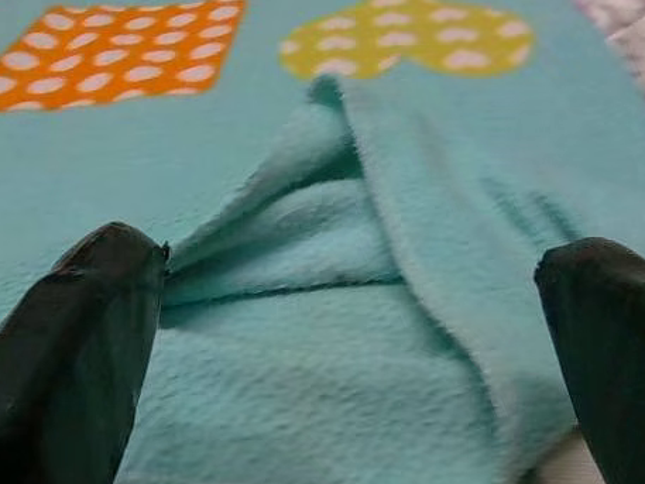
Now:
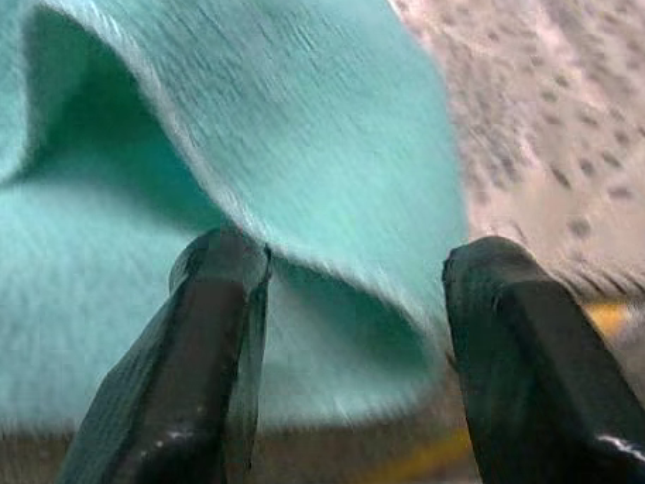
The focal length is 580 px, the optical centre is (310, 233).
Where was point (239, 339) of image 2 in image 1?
on the gripper
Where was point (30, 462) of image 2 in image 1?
out of view
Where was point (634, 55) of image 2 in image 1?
out of view
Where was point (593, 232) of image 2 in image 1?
out of view
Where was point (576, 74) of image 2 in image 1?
out of view
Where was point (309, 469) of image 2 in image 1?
out of view
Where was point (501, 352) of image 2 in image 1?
on the gripper
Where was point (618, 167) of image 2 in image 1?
out of view
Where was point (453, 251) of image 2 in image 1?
on the gripper
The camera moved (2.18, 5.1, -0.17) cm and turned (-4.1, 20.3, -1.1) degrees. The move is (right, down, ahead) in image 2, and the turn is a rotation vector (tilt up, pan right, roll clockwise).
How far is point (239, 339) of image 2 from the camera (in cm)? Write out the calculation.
Same point in image 1: it moves with the camera, so can't triangulate
Estimated depth ≈ 6.8 cm
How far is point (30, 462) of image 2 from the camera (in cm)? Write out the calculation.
Same point in image 1: out of view, so can't triangulate
Estimated depth ≈ 12.4 cm
